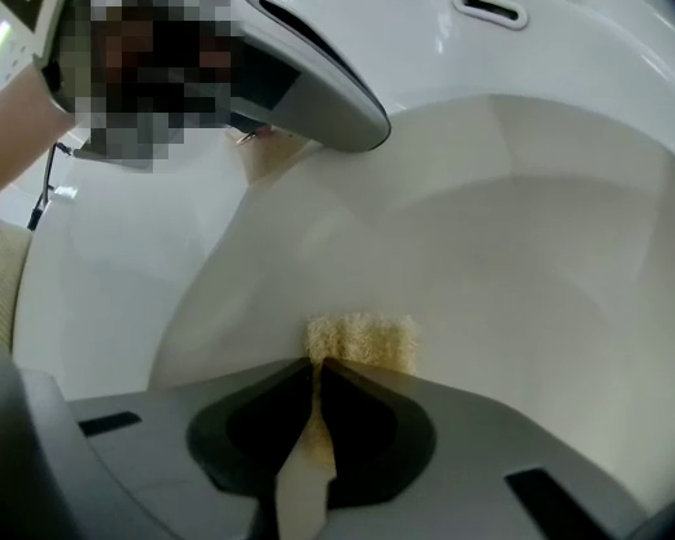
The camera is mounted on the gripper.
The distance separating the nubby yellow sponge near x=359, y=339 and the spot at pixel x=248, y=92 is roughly 13.4cm.
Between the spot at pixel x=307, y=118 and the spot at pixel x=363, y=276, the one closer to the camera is the spot at pixel x=307, y=118.
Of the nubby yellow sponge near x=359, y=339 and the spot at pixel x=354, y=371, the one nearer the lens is the spot at pixel x=354, y=371.
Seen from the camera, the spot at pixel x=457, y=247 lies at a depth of 11.3cm.
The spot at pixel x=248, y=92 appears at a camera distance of 4.3cm.
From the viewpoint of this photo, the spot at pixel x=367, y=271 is 11.5cm away.
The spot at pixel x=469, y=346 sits 10.4cm from the camera.
